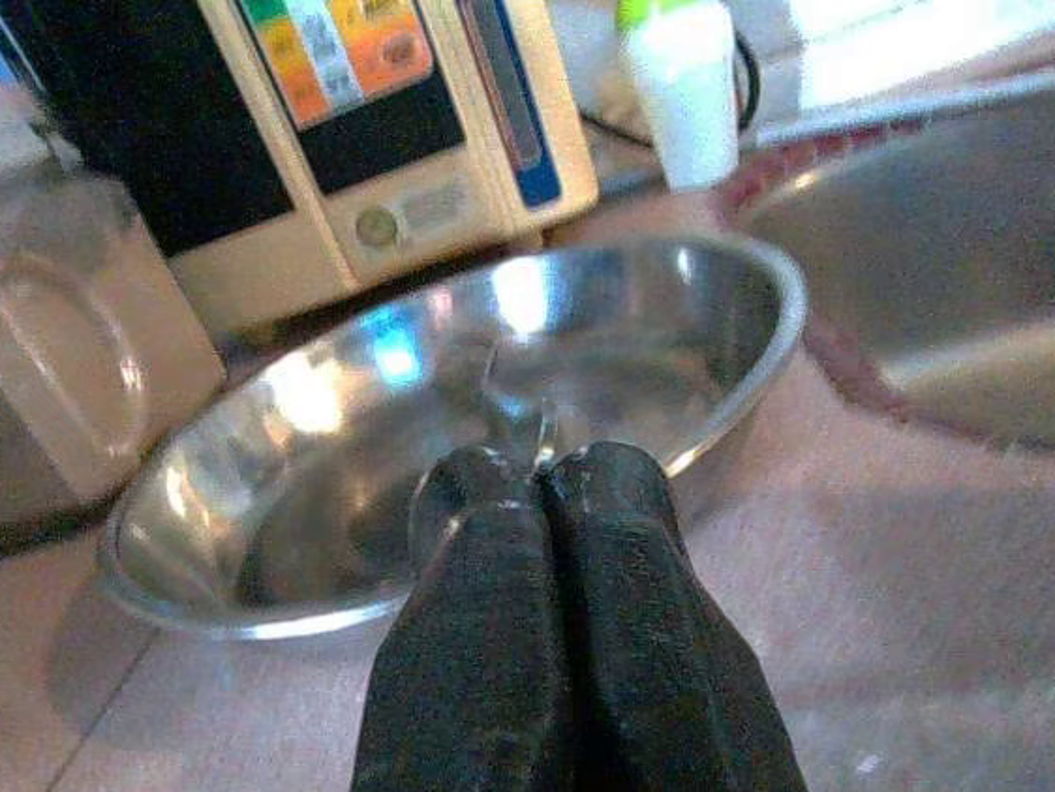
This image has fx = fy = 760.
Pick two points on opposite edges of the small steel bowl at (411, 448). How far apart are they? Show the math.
Actual size ≈ 17.2 cm
Edge pixels: (103, 548), (803, 322)
Apparent size = sqrt((803 - 103)^2 + (548 - 322)^2) = 736 px
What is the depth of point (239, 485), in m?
0.23
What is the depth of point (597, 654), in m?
0.06
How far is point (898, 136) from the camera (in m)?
0.38
